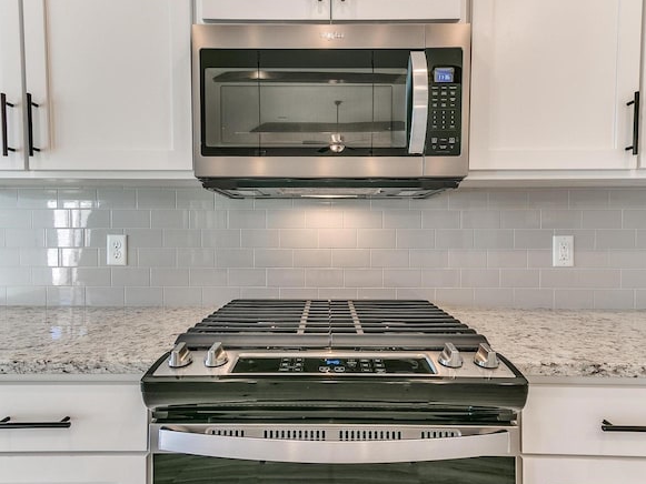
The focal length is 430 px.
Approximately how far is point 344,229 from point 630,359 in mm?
929

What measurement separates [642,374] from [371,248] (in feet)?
2.87

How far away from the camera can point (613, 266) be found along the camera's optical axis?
157 cm

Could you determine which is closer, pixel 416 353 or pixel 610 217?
pixel 416 353

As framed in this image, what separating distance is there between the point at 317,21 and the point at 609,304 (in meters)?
1.42

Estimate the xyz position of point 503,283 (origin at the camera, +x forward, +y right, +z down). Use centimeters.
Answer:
(159, 67, 16)

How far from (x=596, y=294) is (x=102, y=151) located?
175 centimetres

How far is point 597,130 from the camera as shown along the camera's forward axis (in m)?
1.25

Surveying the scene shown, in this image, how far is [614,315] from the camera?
145cm

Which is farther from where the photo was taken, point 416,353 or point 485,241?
point 485,241

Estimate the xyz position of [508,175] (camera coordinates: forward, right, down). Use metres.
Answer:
(1.28, 0.55, -0.20)

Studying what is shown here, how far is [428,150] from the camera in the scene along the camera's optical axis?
1.20 meters

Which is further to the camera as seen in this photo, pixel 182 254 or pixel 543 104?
pixel 182 254

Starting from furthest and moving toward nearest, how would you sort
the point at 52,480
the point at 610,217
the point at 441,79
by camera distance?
the point at 610,217
the point at 441,79
the point at 52,480

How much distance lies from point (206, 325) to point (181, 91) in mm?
683

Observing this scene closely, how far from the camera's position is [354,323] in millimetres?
1204

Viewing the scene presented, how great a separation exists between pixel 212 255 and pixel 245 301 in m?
0.21

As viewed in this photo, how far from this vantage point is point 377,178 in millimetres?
1202

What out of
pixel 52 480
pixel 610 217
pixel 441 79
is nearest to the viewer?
pixel 52 480

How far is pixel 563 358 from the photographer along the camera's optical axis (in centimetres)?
96

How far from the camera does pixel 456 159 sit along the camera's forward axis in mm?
1203

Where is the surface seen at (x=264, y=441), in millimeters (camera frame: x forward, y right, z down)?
(868, -121, 410)

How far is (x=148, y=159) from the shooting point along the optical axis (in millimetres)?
1259
